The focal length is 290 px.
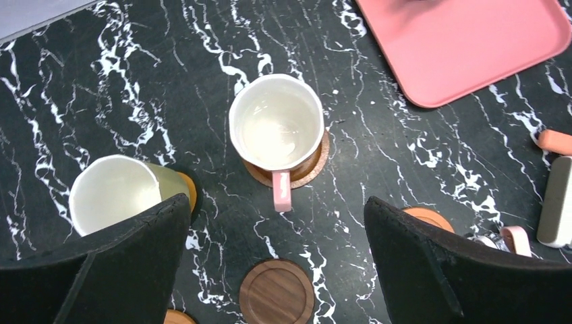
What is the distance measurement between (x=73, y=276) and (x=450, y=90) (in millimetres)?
413

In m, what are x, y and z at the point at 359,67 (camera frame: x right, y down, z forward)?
(0.101, -0.126, 0.375)

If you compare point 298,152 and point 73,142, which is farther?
point 73,142

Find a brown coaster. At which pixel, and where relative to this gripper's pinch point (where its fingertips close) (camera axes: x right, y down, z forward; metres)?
(317, 165), offset (0.047, -0.017, 0.203)

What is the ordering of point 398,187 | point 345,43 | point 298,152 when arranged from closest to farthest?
point 298,152, point 398,187, point 345,43

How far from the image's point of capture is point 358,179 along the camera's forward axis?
0.360 meters

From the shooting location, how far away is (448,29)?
1.221ft

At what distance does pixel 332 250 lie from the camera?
1.154 feet

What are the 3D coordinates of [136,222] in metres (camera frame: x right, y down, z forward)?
(-0.051, 0.020, 0.102)

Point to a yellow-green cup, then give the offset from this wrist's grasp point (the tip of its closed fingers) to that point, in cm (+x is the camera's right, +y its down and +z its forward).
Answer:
(115, 192), offset (-14.7, 0.7, 11.1)

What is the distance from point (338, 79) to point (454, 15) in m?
0.172

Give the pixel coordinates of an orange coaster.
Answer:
(191, 188)

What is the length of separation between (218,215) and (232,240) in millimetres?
35

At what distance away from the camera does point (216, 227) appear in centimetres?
36.1

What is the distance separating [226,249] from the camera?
0.358 metres

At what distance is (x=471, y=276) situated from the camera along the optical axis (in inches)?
2.58

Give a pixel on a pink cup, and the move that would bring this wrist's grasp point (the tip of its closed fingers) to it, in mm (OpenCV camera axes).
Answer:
(276, 128), offset (-1, -52, 127)

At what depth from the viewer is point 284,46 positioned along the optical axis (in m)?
0.383

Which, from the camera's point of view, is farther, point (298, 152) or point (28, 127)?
point (28, 127)

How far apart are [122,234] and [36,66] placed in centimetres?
44.8

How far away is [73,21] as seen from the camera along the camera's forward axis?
402 mm
